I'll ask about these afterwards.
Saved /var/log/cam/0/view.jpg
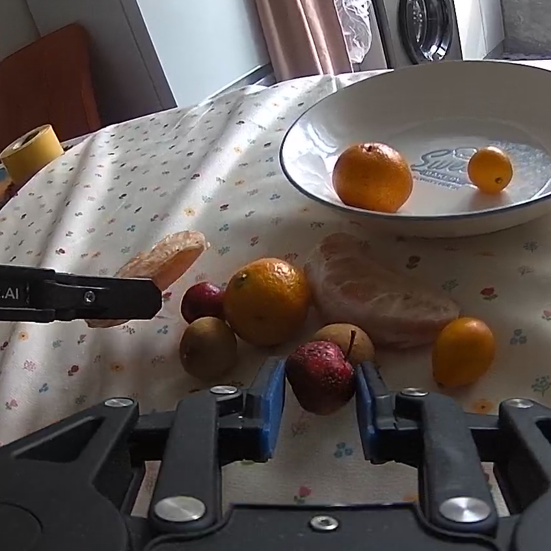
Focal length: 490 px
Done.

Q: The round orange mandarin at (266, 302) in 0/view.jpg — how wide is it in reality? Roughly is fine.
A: 4 centimeters.
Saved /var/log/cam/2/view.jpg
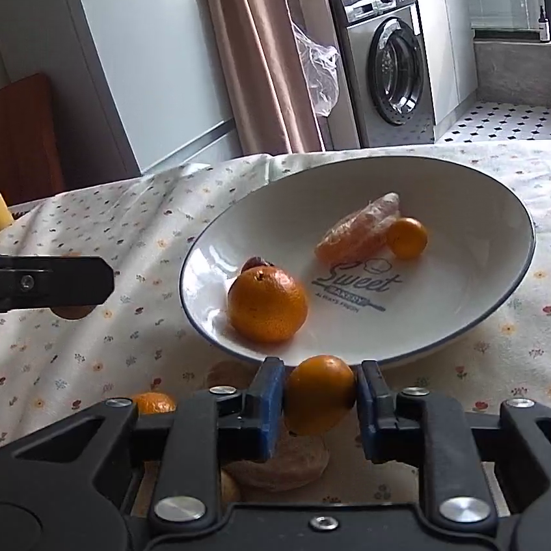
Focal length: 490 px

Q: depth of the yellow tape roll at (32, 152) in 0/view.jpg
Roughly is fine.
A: 50 centimeters.
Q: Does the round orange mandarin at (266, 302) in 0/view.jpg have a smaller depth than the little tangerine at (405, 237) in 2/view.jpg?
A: Yep.
